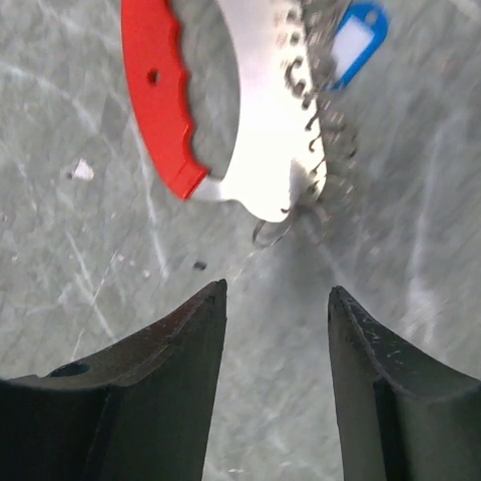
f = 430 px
Rotating the image by a half turn, which half holds the blue-tagged key located at (x=359, y=34), left or right? Answer: left
Measuring x from the photo's centre, increasing to the right, is the blue-tagged key located at (x=359, y=34)'s horizontal error negative or positive? Answer: positive
